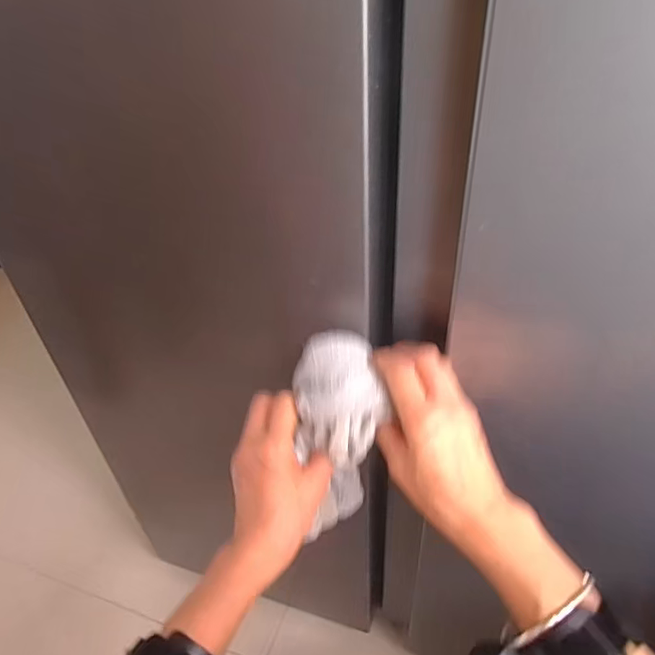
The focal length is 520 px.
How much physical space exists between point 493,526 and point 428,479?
50 millimetres

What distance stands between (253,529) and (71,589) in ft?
2.681

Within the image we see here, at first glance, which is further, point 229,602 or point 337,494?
point 337,494

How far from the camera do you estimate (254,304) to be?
765mm

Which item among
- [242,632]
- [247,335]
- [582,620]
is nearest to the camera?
[582,620]

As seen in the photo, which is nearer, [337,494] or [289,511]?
[289,511]

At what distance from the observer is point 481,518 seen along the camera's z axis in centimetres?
33.3

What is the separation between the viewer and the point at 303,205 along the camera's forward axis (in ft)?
2.370

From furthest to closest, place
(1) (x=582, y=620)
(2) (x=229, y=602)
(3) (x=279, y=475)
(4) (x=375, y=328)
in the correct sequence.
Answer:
(4) (x=375, y=328) → (3) (x=279, y=475) → (2) (x=229, y=602) → (1) (x=582, y=620)

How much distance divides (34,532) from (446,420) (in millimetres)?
996

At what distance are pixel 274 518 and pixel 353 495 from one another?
9.8 centimetres

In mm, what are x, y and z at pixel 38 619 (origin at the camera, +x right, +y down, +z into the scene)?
(-528, 534, 946)

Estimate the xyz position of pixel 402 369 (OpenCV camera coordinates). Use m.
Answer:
(0.055, 0.031, 0.373)

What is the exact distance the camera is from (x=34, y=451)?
1105mm

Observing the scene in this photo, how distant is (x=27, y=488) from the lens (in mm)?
1063

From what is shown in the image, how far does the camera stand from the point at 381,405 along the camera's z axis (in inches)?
15.08

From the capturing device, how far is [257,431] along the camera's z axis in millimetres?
403

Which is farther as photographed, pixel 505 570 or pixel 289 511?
pixel 289 511

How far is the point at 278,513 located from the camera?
37.8 centimetres

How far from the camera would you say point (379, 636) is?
2.840ft

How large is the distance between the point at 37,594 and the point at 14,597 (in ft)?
0.125

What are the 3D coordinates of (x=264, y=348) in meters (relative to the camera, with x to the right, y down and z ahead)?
(-0.096, 0.033, 0.795)

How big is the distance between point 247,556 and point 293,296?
459 mm
